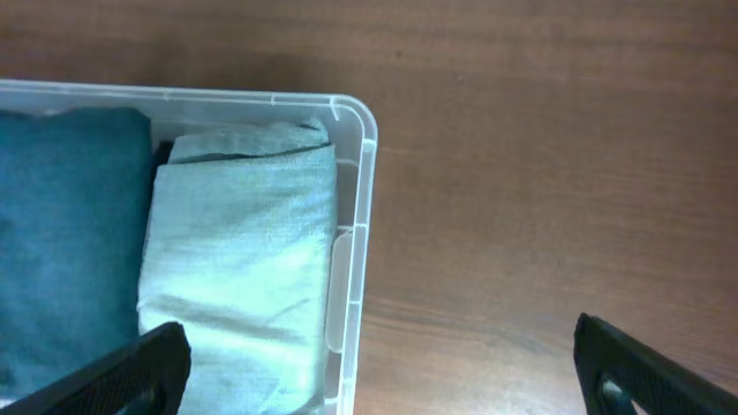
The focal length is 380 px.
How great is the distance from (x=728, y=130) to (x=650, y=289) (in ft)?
0.578

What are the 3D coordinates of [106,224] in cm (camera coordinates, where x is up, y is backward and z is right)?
(-1.4, -27.7, -19.3)

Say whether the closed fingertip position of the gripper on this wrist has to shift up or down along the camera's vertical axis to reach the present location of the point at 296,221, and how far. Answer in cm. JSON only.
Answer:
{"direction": "up", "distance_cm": 2.3}

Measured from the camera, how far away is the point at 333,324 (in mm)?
283

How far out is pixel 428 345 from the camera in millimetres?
367

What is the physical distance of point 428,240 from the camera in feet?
1.241

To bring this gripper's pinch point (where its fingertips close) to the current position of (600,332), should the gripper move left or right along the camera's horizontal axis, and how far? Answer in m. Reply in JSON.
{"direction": "right", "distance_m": 0.054}

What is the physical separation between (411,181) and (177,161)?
216mm

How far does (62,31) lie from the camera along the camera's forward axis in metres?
0.440

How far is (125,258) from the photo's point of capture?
282 millimetres

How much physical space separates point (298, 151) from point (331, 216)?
0.054 metres

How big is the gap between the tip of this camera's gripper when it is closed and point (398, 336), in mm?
293

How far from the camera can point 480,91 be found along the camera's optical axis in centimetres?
39.0

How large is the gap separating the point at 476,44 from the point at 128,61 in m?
0.394

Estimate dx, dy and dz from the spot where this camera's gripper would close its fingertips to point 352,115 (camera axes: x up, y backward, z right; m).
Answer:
(0.098, -0.168, -0.009)

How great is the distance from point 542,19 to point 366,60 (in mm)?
192

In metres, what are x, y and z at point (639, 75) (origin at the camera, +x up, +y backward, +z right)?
(0.134, -0.379, 0.280)

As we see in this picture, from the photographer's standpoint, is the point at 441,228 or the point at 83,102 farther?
the point at 441,228

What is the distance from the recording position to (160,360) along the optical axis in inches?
3.26

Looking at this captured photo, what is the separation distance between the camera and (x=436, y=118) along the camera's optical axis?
391mm

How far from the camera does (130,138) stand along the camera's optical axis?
11.13 inches

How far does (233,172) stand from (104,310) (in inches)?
5.54

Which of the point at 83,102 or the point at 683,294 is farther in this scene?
the point at 683,294

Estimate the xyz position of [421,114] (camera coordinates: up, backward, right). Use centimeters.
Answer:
(9.6, -39.3, 5.9)

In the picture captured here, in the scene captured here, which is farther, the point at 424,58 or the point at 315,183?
the point at 424,58
